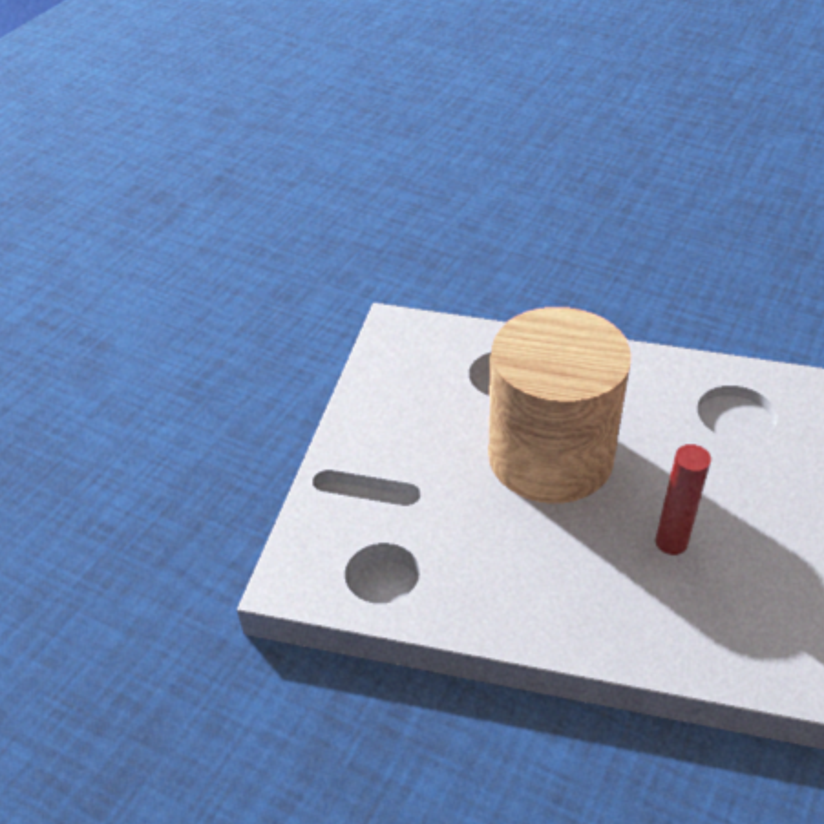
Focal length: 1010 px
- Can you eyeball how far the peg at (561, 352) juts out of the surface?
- about 5 centimeters
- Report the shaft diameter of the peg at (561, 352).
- about 5 centimeters
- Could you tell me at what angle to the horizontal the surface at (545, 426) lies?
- about 90 degrees
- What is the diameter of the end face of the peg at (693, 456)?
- about 1 centimeter
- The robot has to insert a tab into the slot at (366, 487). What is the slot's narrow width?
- about 1 centimeter
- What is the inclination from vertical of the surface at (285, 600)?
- about 90 degrees
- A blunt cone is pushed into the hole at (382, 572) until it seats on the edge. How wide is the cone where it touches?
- about 3 centimeters
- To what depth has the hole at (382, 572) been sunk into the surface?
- about 1 centimeter
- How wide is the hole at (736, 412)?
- about 3 centimeters
